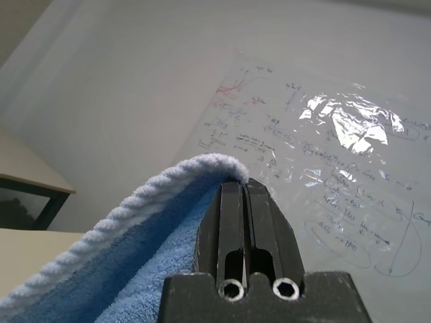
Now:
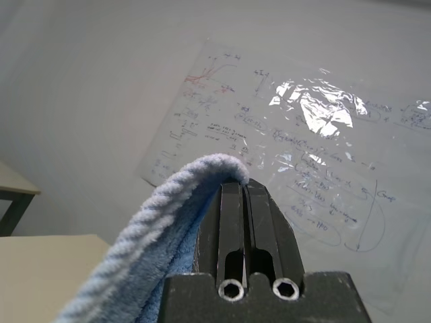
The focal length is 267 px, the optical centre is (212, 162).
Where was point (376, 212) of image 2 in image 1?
[411, 235]
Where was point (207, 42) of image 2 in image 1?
[240, 54]
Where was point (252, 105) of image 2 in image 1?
[282, 117]
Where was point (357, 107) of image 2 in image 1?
[394, 124]
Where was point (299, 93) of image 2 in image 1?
[331, 107]
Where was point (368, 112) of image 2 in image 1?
[405, 129]
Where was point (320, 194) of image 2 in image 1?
[350, 212]
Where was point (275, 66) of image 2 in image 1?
[307, 79]
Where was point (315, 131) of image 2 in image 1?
[347, 147]
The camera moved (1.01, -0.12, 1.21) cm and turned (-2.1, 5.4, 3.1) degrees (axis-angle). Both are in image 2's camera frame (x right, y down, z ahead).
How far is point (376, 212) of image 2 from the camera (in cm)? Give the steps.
In image 1: (411, 235)
Lens distortion: small
Without the rotation = (411, 235) rotated by (2.1, -5.4, -3.1) degrees = (376, 211)
Shift in y = 211 - 212 = -1 px, too small to triangulate
Estimated depth ~ 102.4 cm
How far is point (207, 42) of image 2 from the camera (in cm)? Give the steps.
In image 1: (240, 54)
Lens distortion: small
Without the rotation = (240, 54) rotated by (2.1, -5.4, -3.1) degrees = (209, 42)
Shift in x = 209 - 207 = 2 px, too small to triangulate
Estimated depth ~ 136.8 cm
